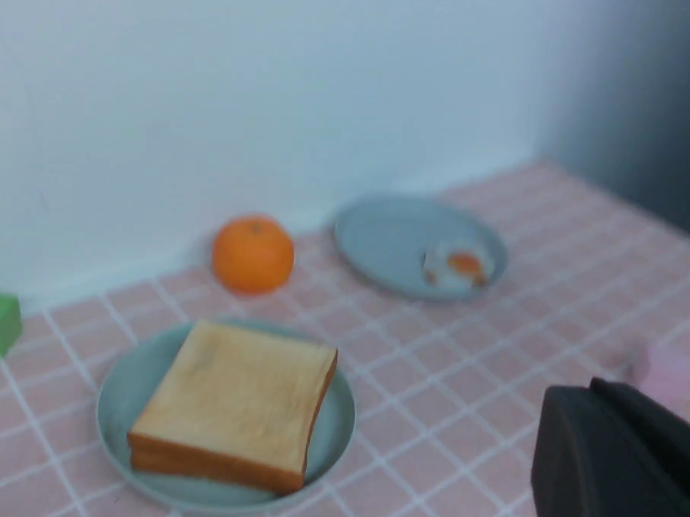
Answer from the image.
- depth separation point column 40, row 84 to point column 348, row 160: 25.5 cm
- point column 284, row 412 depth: 47.1 cm
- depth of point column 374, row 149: 77.1 cm
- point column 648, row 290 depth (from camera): 77.0 cm
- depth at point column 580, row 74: 94.4 cm
